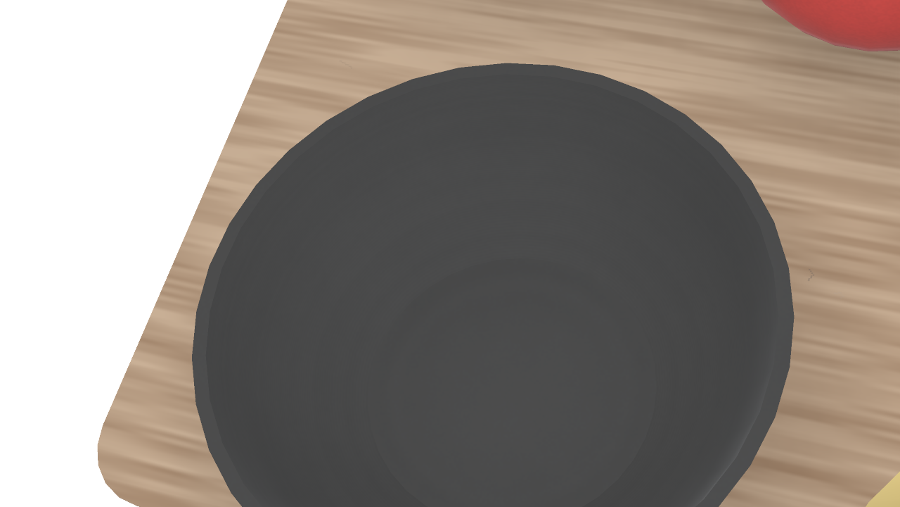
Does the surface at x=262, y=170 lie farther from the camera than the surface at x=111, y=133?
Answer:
nope
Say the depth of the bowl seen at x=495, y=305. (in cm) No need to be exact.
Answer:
35 cm
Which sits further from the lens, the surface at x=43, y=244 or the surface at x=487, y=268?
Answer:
the surface at x=43, y=244
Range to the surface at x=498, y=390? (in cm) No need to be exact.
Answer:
34 cm
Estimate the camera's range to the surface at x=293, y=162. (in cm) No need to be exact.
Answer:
33 cm
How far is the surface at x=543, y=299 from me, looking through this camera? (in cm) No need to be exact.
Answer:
35 cm
